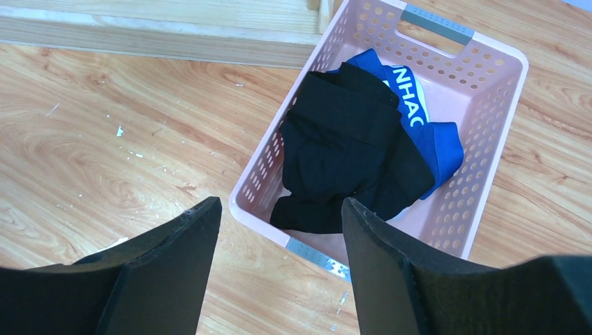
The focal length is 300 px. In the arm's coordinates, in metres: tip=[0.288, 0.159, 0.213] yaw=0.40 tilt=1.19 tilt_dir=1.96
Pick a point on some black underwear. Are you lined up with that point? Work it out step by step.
Black underwear: at (350, 153)
Where the gripper would land if lowered vertically: (282, 231)
Error right in the image: about 0.059 m
Error up in the image: about 0.067 m
Image right, in the arm's axes = (cos(yaw), sin(yaw)) = (cos(0.40), sin(0.40)) = (0.921, 0.389)
Image up, in the arm's axes = (-sin(yaw), cos(yaw)) = (-0.389, 0.921)
Move = error right * image right + error up * image up = 0.059 * (0.921, 0.389) + 0.067 * (-0.389, 0.921) = (0.028, 0.085) m
New position = tip + move = (0.288, 0.159) + (0.028, 0.085) = (0.316, 0.244) m
Length of the move = sqrt(0.028^2 + 0.085^2) = 0.089 m
Lined up (within 0.02 m)? 0.089 >= 0.02, so no
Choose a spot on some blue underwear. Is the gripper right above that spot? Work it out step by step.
Blue underwear: at (422, 122)
Where the gripper would land if lowered vertically: (282, 231)
Error right in the image: about 0.157 m
Error up in the image: about 0.128 m
Image right, in the arm's axes = (cos(yaw), sin(yaw)) = (cos(0.40), sin(0.40)) = (0.921, 0.389)
Image up, in the arm's axes = (-sin(yaw), cos(yaw)) = (-0.389, 0.921)
Move = error right * image right + error up * image up = 0.157 * (0.921, 0.389) + 0.128 * (-0.389, 0.921) = (0.095, 0.179) m
New position = tip + move = (0.288, 0.159) + (0.095, 0.179) = (0.383, 0.338) m
Length of the move = sqrt(0.095^2 + 0.179^2) = 0.203 m
Lined up (within 0.02 m)? 0.203 >= 0.02, so no
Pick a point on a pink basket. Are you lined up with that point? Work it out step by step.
Pink basket: at (493, 119)
Where the gripper would land if lowered vertically: (282, 231)
Error right in the image: about 0.224 m
Error up in the image: about 0.121 m
Image right, in the arm's axes = (cos(yaw), sin(yaw)) = (cos(0.40), sin(0.40)) = (0.921, 0.389)
Image up, in the arm's axes = (-sin(yaw), cos(yaw)) = (-0.389, 0.921)
Move = error right * image right + error up * image up = 0.224 * (0.921, 0.389) + 0.121 * (-0.389, 0.921) = (0.159, 0.199) m
New position = tip + move = (0.288, 0.159) + (0.159, 0.199) = (0.447, 0.358) m
Length of the move = sqrt(0.159^2 + 0.199^2) = 0.255 m
Lined up (within 0.02 m)? 0.255 >= 0.02, so no
